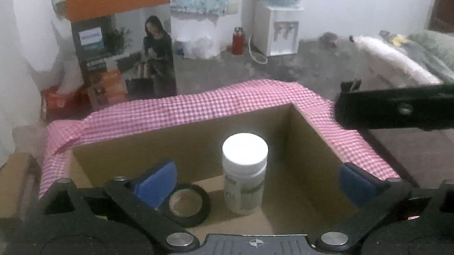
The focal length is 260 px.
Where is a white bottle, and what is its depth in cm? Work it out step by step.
Position in the image: (244, 152)
Endpoints: (224, 173), (265, 173)
Size in the image = 265 - 224 = 41 px
Real size ≈ 4.5 cm
Distance = focal length * real size / size in the image = 260 * 4.5 / 41 = 28.5 cm
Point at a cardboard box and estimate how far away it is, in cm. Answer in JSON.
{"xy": [304, 199], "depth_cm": 34.5}
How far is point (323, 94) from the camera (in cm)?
143.6
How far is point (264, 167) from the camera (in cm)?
28.6
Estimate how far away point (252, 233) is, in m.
0.298
